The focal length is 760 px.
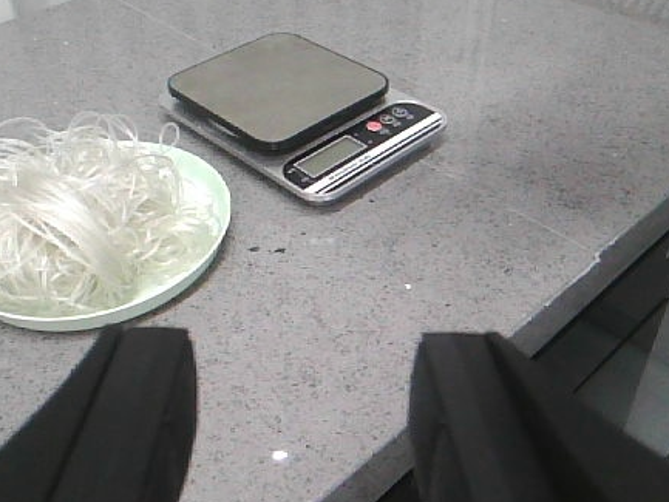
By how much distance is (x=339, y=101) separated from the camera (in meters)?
0.573

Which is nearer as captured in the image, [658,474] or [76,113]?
[658,474]

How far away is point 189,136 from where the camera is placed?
601 millimetres

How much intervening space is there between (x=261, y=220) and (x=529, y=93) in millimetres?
272

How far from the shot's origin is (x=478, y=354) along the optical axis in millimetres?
110

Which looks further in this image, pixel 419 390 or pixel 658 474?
pixel 419 390

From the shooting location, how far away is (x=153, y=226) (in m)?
0.463

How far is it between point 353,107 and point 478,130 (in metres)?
0.105

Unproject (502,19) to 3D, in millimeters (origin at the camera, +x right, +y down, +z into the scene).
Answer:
(169, -233, 756)

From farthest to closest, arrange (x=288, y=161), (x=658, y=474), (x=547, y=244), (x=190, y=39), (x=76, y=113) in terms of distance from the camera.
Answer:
(x=190, y=39), (x=76, y=113), (x=288, y=161), (x=547, y=244), (x=658, y=474)

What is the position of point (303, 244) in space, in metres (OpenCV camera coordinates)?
(-0.021, -0.004, 0.502)

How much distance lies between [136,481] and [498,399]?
0.151 feet

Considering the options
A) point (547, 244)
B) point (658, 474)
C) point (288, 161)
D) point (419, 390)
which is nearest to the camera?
point (658, 474)

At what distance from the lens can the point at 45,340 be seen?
0.444 m

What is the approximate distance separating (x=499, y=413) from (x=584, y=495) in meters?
0.019

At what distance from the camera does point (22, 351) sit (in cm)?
43.8

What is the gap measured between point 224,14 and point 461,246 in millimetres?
428

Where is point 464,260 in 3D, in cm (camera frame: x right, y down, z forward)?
(8.3, 0.6, 48.8)

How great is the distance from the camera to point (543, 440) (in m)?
0.090

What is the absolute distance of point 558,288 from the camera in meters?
0.468

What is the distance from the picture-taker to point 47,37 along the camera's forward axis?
29.79 inches

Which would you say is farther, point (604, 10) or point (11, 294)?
point (604, 10)
